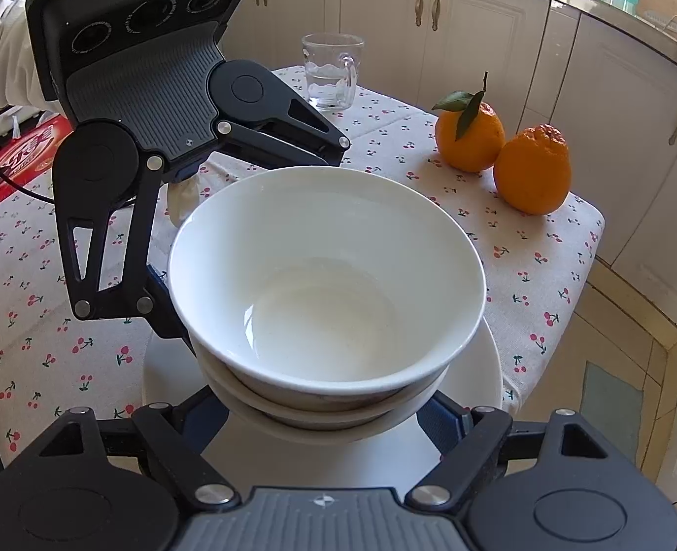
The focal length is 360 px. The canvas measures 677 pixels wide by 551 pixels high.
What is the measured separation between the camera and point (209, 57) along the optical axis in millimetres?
156

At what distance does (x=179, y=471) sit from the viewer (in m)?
0.059

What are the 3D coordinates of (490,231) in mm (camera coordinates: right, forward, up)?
(138, 314, 41)

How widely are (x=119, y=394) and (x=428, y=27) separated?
1224mm

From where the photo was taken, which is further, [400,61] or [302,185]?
[400,61]

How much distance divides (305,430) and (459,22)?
46.50 inches

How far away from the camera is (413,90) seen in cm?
114.4

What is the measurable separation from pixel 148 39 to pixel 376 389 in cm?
17.3

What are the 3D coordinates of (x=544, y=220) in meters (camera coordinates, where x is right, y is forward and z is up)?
(0.213, 0.335, 0.060)

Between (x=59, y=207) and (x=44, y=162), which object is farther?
(x=44, y=162)

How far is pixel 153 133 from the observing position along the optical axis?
0.143 metres

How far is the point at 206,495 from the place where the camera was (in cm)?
5.2

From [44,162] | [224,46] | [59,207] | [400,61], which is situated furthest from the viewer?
[224,46]

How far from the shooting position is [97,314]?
12.9 centimetres

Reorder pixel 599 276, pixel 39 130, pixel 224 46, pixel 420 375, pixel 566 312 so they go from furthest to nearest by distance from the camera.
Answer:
pixel 224 46 > pixel 599 276 > pixel 39 130 > pixel 566 312 > pixel 420 375

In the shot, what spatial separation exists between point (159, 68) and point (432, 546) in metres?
0.198

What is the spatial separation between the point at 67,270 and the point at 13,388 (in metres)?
0.164

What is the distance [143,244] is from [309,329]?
0.078 meters

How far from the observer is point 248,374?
84 millimetres

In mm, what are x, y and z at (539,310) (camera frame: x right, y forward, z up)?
(157, 256, -24)

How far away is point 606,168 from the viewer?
803 mm

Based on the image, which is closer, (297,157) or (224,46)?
(297,157)

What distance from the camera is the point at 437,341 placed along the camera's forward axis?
114 millimetres
